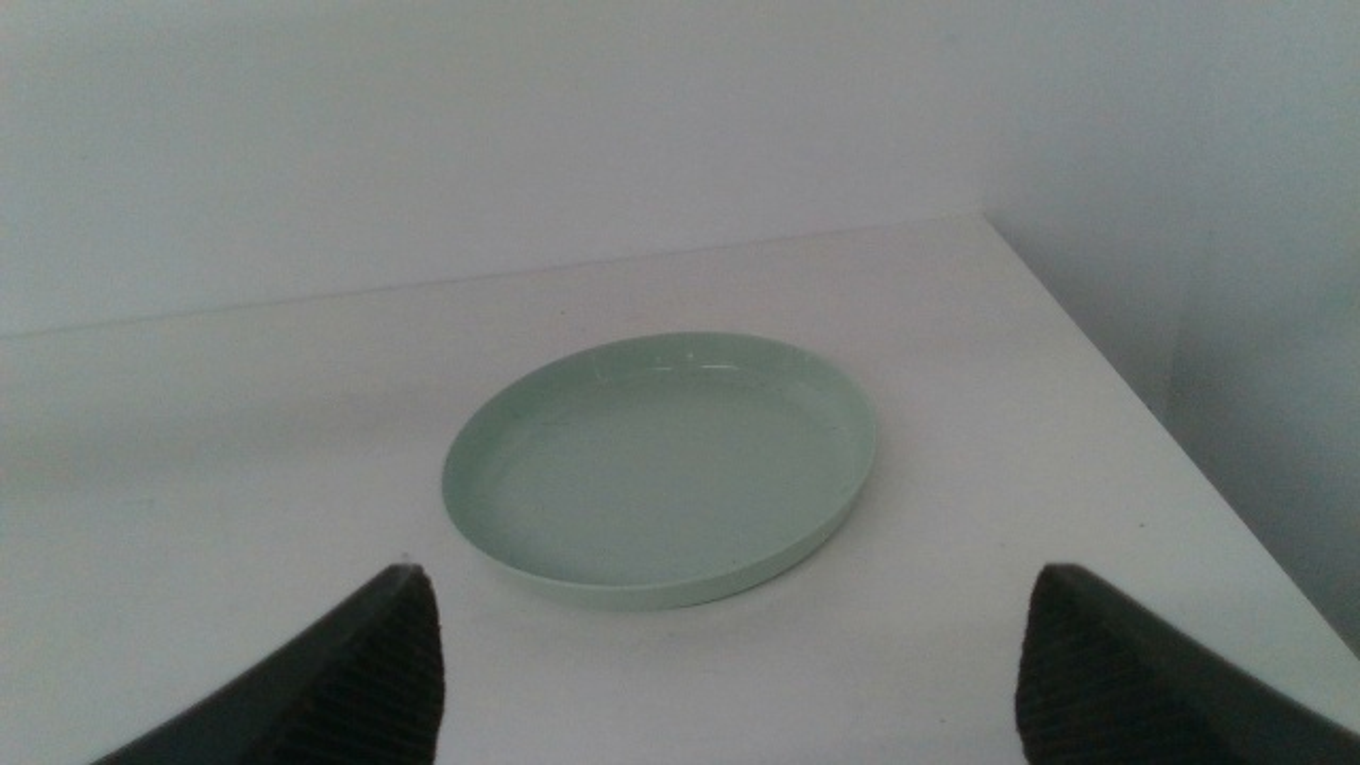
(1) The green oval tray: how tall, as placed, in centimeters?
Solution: 1.8 centimetres
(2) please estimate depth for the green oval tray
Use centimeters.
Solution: 42.4 centimetres
